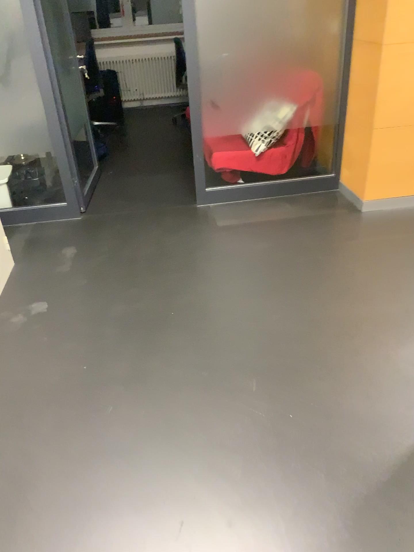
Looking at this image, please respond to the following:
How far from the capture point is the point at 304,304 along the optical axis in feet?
7.73

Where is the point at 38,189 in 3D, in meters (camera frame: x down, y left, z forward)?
(-0.64, 1.33, 3.64)

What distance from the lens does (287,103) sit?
10.9ft

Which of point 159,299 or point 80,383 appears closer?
point 80,383

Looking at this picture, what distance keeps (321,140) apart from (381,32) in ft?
3.03

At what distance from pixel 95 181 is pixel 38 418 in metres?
2.73

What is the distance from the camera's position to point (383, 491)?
1460 millimetres

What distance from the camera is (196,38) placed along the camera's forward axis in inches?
117

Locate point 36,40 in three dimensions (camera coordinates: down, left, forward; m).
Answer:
(-1.42, 1.05, 2.85)

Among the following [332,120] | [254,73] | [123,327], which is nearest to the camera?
[123,327]

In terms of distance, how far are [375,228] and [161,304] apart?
5.12 feet

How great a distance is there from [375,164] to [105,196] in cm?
211

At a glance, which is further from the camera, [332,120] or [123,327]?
[332,120]

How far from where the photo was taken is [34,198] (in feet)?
11.8

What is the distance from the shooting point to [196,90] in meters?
3.15

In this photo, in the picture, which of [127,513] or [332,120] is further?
[332,120]

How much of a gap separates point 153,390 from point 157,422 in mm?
176

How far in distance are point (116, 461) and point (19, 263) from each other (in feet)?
5.69

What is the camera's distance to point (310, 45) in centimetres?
313

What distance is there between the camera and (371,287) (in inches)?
96.3

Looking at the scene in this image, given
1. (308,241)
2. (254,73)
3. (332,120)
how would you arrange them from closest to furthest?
(308,241) < (254,73) < (332,120)

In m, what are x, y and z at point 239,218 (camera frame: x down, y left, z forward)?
(-0.38, -0.24, 3.31)

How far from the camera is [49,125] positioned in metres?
3.15
